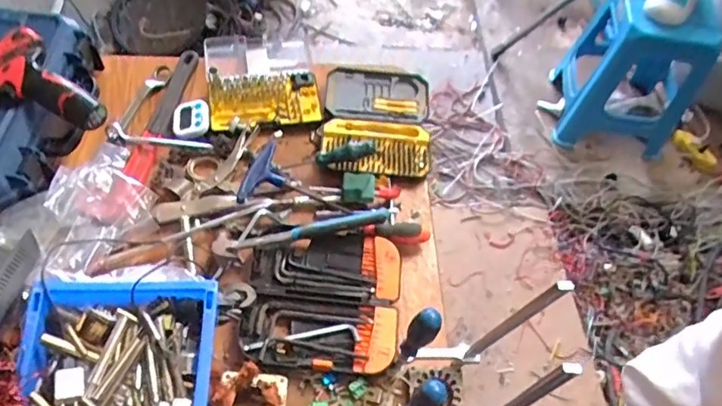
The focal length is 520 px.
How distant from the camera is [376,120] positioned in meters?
0.936

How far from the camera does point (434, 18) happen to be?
8.104 ft

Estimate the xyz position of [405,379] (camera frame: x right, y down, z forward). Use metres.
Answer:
(0.060, 0.241, 0.714)

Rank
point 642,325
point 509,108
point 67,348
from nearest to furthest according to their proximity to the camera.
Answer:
point 67,348 → point 642,325 → point 509,108

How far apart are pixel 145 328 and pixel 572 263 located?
1467 millimetres

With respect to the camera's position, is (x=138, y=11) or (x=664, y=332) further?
(x=138, y=11)

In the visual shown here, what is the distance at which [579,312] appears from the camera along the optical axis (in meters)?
1.620

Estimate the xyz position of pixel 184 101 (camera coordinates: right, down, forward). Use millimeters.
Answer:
(-312, -180, 926)

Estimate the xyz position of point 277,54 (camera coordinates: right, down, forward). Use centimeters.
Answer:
(-16.2, -28.7, 101.5)

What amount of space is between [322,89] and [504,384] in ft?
3.220

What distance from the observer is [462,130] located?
6.805 ft

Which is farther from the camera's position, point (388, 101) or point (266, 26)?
point (266, 26)

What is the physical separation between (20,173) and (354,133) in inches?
20.11

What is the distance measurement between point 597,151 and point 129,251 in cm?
181.0

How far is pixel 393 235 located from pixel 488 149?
51.43 inches

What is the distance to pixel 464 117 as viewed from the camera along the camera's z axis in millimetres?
2098

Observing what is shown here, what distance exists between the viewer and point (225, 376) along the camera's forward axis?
0.669m

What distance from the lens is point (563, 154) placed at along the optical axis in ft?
6.608

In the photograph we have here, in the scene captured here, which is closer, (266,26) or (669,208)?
(669,208)

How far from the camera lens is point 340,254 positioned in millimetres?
791

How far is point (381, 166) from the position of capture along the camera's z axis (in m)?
0.885

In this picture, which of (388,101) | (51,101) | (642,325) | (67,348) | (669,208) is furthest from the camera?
(669,208)

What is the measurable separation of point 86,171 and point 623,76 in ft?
7.056
